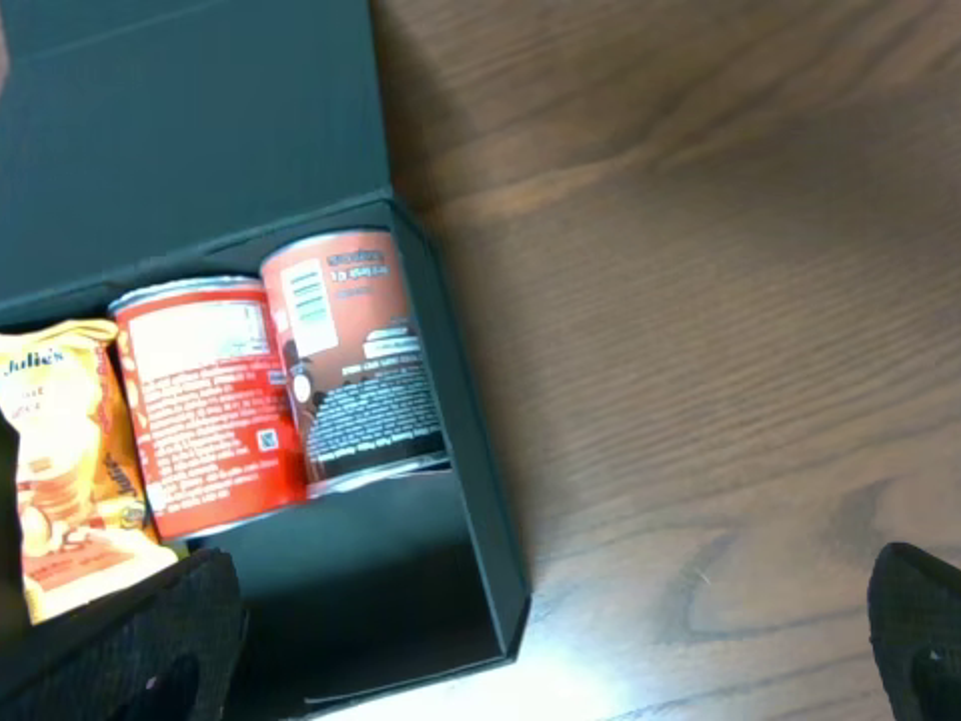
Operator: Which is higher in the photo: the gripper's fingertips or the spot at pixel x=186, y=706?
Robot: In the photo, the gripper's fingertips appear higher than the spot at pixel x=186, y=706.
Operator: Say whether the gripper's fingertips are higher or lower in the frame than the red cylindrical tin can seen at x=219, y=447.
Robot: In the frame, the gripper's fingertips appear lower than the red cylindrical tin can seen at x=219, y=447.
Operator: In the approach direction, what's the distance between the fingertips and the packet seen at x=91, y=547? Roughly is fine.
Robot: 12 cm along the approach axis.
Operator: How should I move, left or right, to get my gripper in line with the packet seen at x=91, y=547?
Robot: The packet seen at x=91, y=547? left.
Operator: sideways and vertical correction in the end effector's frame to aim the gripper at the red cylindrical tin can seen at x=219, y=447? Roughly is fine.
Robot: The in-plane displacement from the gripper axis to the red cylindrical tin can seen at x=219, y=447 amounts to 13 cm left and 7 cm down.
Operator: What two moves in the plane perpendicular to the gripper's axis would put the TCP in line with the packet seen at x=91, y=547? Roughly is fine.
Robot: The alignment correction needed for the packet seen at x=91, y=547 in the gripper's own frame is 18 cm left and 10 cm down.
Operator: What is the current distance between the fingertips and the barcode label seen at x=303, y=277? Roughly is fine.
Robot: Around 20 cm, I'd say.
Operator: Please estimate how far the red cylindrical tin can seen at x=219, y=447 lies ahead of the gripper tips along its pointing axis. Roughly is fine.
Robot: 15 cm ahead.
